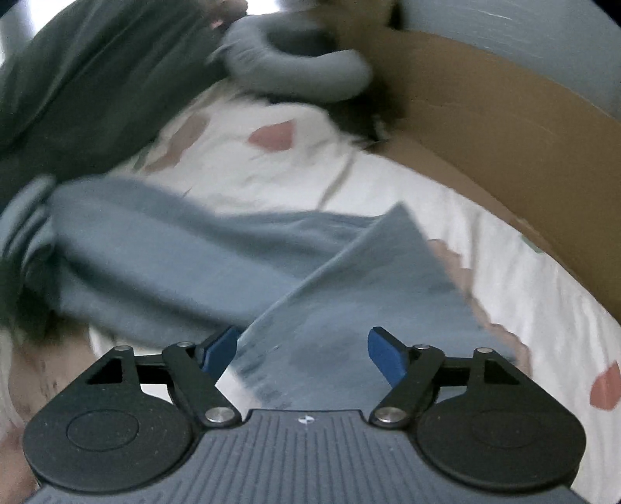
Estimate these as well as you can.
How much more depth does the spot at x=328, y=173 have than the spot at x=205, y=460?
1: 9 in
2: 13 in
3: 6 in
2
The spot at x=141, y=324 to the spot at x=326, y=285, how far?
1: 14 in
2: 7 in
2
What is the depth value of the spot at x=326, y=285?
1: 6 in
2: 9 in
2
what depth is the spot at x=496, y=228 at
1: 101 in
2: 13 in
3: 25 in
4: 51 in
2
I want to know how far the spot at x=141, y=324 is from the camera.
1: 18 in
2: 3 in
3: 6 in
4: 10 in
4
